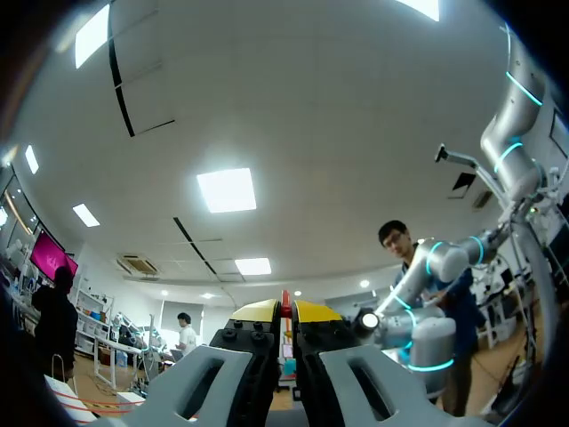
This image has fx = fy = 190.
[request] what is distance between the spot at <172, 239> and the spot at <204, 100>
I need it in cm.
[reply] 219.2cm
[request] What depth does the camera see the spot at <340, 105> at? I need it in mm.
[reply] 1351mm
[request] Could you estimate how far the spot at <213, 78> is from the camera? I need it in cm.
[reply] 109.0cm
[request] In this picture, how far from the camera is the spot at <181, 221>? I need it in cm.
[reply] 229.5cm
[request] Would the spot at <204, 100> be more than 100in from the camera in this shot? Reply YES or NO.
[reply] NO
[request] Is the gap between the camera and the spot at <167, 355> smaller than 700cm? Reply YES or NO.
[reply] YES
